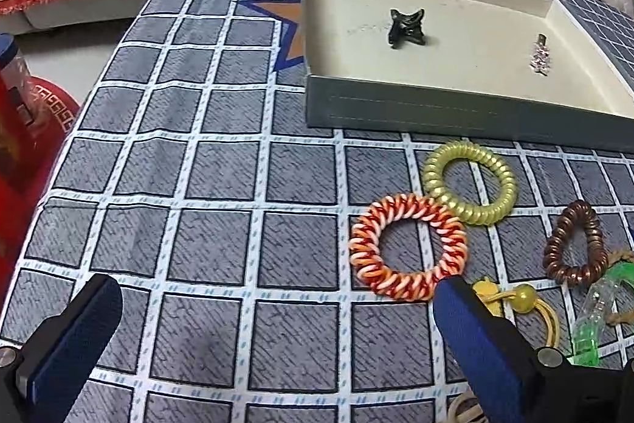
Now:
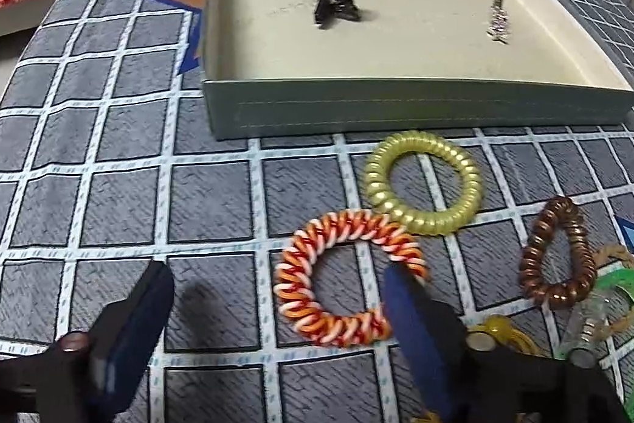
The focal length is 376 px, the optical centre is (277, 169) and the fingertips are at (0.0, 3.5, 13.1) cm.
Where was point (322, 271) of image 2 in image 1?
[389, 235]
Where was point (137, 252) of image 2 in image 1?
[238, 206]
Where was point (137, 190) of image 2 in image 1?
[239, 158]
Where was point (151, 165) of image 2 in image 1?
[251, 139]
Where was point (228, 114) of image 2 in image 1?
[321, 104]
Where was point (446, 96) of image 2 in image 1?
[493, 111]
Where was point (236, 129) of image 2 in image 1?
[325, 119]
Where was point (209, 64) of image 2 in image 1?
[309, 63]
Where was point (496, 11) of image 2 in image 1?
[539, 47]
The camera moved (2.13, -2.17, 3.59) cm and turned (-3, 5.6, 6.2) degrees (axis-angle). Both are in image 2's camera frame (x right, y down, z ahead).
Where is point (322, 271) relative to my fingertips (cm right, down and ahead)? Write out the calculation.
In image 1: (389, 235)
Lens distortion: small
With the camera's turn undone = (389, 235) rotated by (3, -5.6, -6.2) degrees = (355, 203)
Shift in y = 203 - 271 = -68 px
Pixels from centre = 203 - 169 = 34 px
Depth = (focal length · move down - pixels from centre · move ahead) / shift = (376 · (-2.17) - 34 · 3.59) / (-68) = (-815.92 - 122.06) / (-68) = -937.98 / (-68) = 13.8 cm
Right of the camera ≈ 1.7 cm
Down from the camera ≈ 3.9 cm
From the fingertips = (right, down, depth) - fingertips = (1.7, 3.9, 13.8) - (0.0, 3.5, 13.1) = (1.7, 0.4, 0.7) cm
Between the fingers? maybe
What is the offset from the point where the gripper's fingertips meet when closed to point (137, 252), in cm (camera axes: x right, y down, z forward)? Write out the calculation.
In image 1: (238, 206)
Lens distortion: too large to triangulate
Depth by eye ≈ 13.9 cm
Right of the camera ≈ -5.6 cm
Down from the camera ≈ 3.3 cm
From the fingertips = (right, down, depth) - fingertips = (-5.6, 3.3, 13.9) - (0.0, 3.5, 13.1) = (-5.6, -0.2, 0.8) cm
Between the fingers? no
